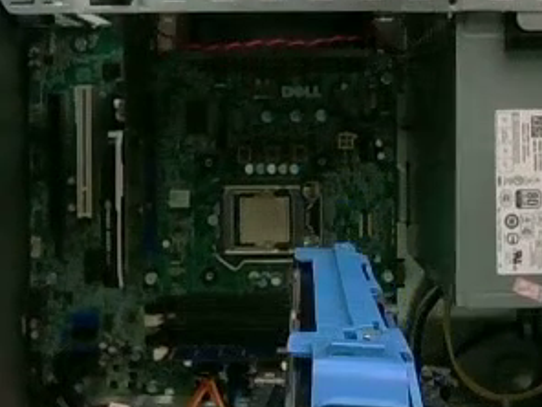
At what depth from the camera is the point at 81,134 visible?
0.471 meters

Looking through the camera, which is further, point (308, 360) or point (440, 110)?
point (440, 110)

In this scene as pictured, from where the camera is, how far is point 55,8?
12.61 inches

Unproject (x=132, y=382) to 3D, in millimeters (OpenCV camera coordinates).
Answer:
(-91, 117, 496)

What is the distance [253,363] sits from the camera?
18.96 inches

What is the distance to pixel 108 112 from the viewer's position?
472 mm

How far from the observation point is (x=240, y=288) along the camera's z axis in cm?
48.8

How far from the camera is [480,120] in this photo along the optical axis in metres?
0.335

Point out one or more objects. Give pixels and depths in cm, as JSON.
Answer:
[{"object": "blue carrier", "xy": [350, 387], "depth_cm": 13.3}, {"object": "motherboard", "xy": [249, 178], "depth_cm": 47.9}]

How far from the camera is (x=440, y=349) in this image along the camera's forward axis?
0.494 metres

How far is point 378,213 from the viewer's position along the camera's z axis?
48.2 centimetres

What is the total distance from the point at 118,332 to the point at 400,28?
0.883ft

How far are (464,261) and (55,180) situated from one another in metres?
0.274

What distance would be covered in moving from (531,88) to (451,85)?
37 millimetres

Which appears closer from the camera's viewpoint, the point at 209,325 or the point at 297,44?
the point at 297,44

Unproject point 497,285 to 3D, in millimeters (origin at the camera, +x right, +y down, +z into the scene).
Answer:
(107, 38, 342)

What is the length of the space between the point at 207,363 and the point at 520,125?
0.258 metres

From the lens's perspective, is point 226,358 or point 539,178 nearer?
point 539,178
